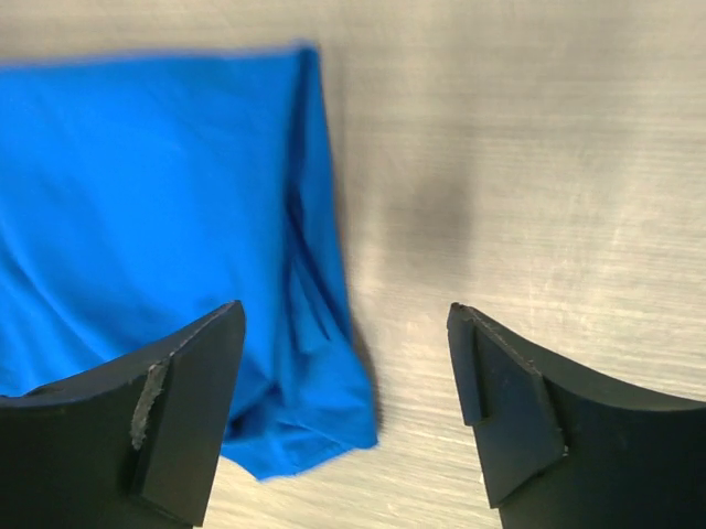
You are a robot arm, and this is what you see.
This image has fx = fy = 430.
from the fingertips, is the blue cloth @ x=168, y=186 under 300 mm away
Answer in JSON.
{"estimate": true}
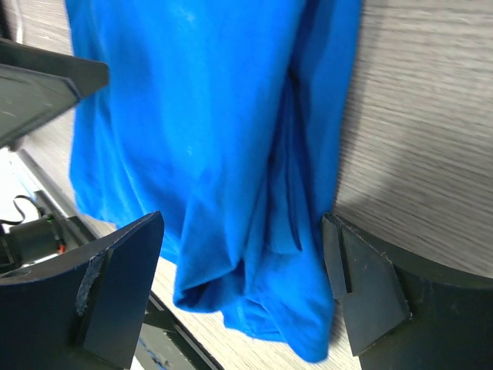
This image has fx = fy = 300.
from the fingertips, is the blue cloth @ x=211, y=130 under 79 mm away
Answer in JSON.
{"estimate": true}
